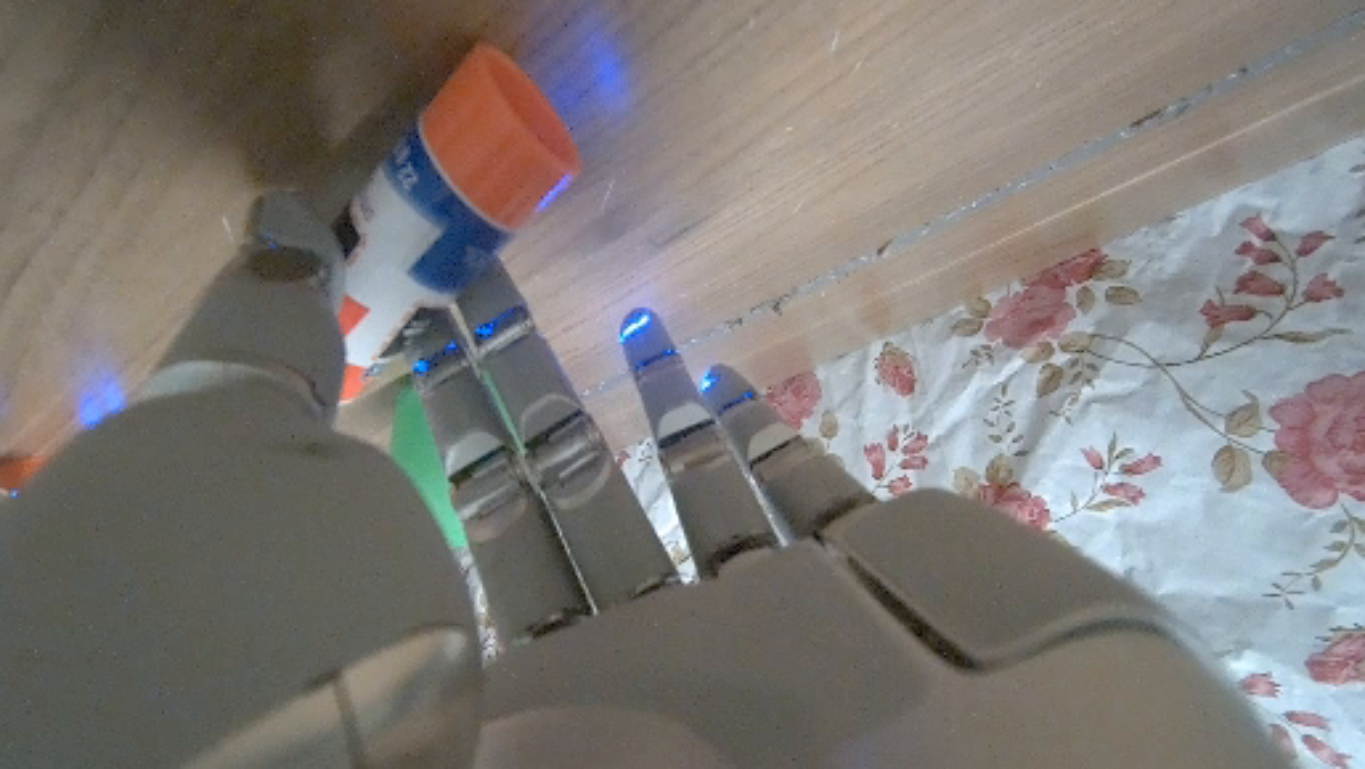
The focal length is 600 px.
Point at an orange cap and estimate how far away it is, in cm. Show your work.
Pixel: (496, 136)
Opposite edges: (450, 181), (541, 95)
Size in pixels = √((541 − 450)² + (181 − 95)²) = 125 px
True size ≈ 2.2 cm
Distance = focal length × true size ÷ size in pixels = 600 × 2.2 ÷ 125 = 10.6 cm
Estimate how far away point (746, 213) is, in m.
0.217
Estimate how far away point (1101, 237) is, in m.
0.450
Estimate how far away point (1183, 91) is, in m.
0.241
